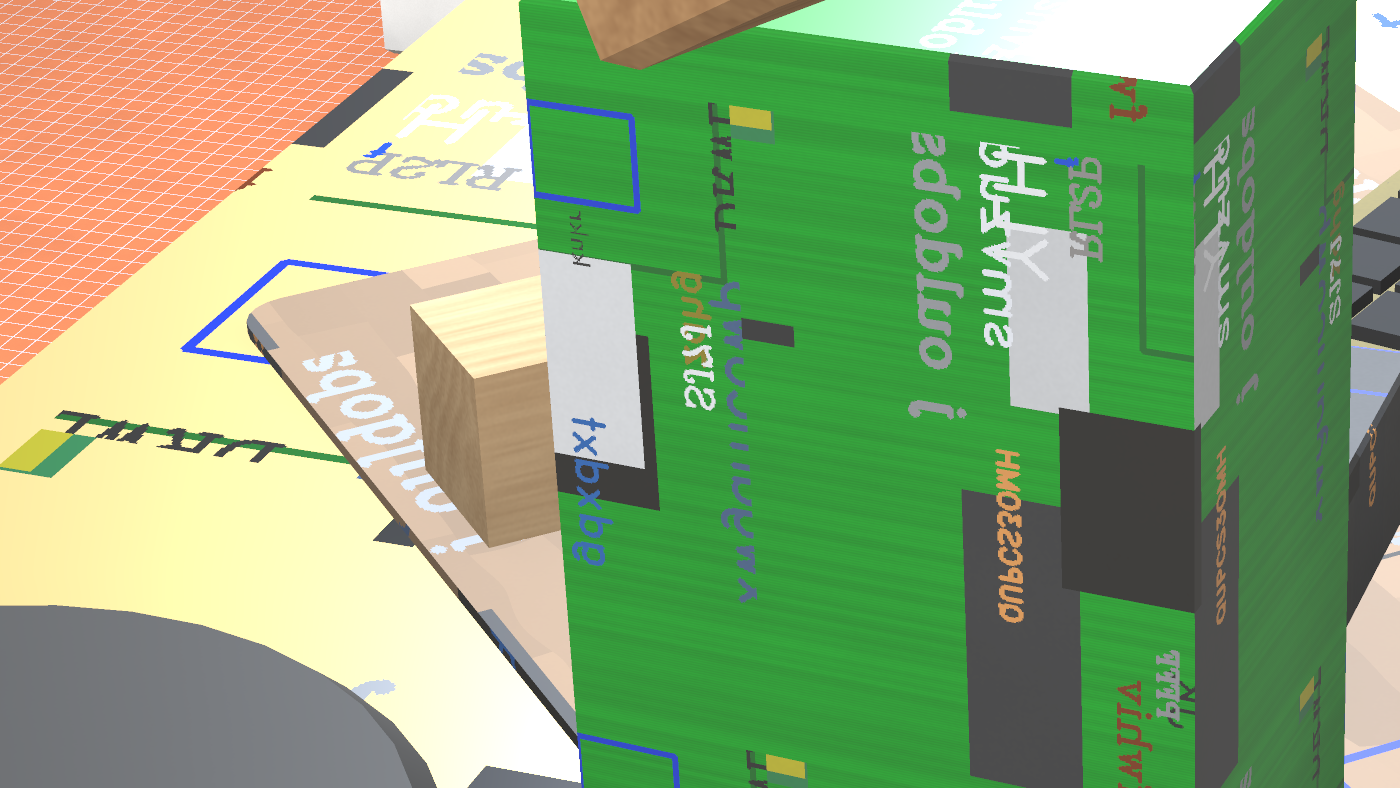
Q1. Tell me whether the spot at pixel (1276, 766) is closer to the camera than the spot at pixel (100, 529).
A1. yes

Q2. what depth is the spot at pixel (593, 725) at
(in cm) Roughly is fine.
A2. 63

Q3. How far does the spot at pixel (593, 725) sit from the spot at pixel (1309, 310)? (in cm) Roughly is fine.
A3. 12

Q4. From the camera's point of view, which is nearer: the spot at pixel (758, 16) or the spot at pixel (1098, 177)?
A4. spot at pixel (758, 16)

